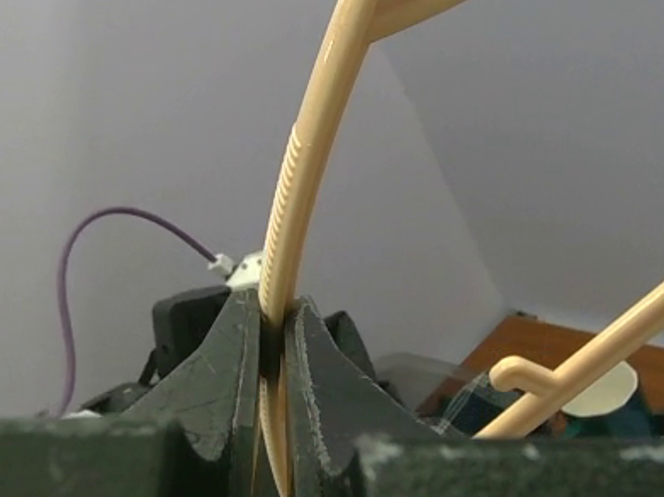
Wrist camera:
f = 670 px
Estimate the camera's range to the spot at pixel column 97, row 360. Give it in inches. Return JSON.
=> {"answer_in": 30.5}
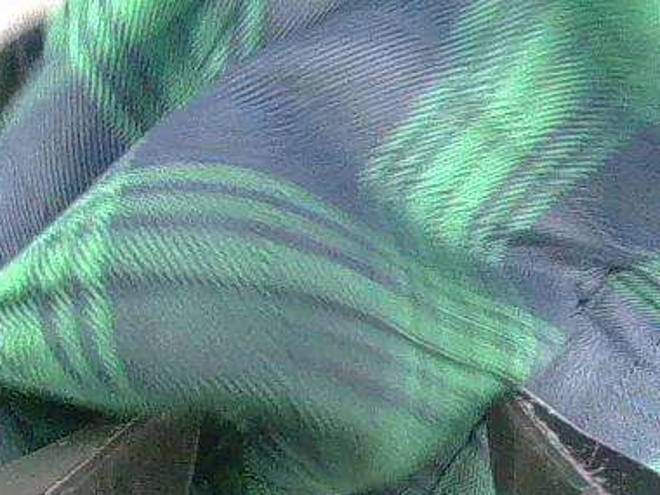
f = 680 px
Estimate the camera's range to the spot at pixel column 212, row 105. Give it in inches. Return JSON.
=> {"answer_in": 5.0}
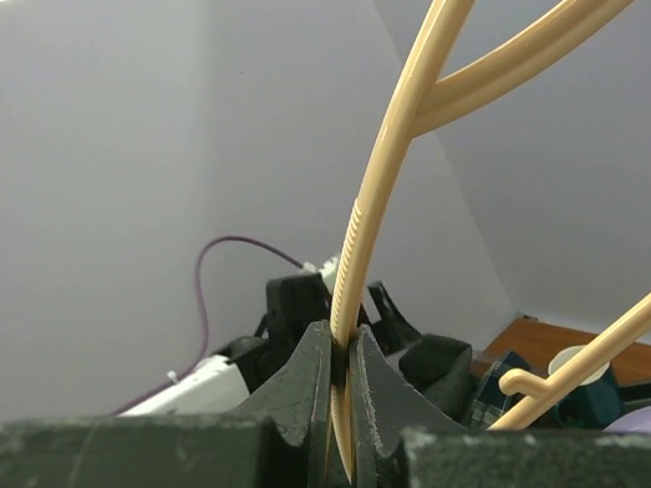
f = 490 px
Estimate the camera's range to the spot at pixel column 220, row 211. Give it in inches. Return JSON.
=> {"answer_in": 31.5}
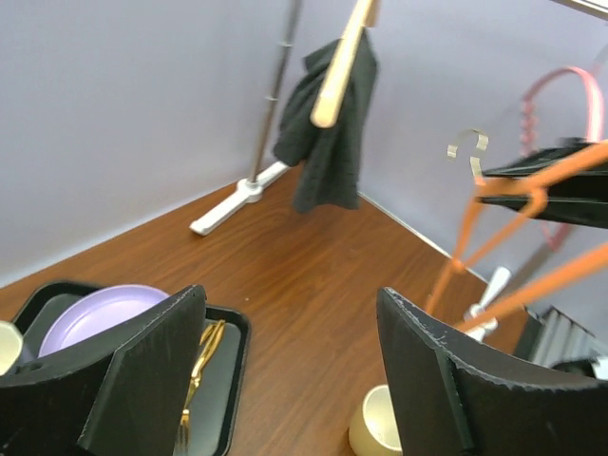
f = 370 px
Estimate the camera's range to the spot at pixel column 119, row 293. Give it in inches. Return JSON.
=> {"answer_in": 23.2}
